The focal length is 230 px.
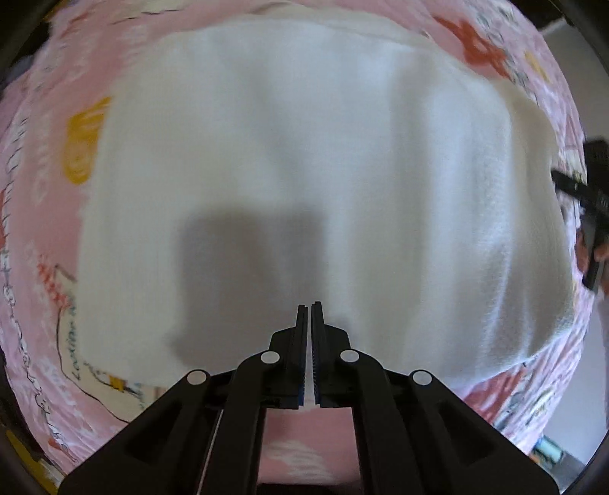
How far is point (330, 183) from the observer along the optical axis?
155 mm

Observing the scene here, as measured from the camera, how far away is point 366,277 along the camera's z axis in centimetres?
16.0

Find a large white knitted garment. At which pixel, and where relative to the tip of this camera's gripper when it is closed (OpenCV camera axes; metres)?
[289,183], offset (-0.011, -0.082, 0.022)

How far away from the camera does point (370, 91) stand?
0.15 meters

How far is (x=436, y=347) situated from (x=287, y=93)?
9.37 inches

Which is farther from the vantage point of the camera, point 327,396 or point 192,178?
point 192,178

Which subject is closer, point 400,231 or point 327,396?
point 327,396

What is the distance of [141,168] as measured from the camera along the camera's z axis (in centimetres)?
14.3

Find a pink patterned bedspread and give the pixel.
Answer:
(40,297)

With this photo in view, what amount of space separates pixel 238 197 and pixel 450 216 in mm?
158

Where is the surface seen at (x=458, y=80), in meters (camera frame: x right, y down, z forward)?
(0.157, -0.180, 0.154)

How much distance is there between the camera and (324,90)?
150 millimetres

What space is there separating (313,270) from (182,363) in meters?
0.13

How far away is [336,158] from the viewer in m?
0.15

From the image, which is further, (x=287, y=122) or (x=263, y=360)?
(x=287, y=122)

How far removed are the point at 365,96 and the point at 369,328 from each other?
17.9 centimetres

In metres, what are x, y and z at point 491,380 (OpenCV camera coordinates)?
(0.214, 0.145, 0.180)

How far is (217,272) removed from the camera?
153mm

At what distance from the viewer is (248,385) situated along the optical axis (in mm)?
63
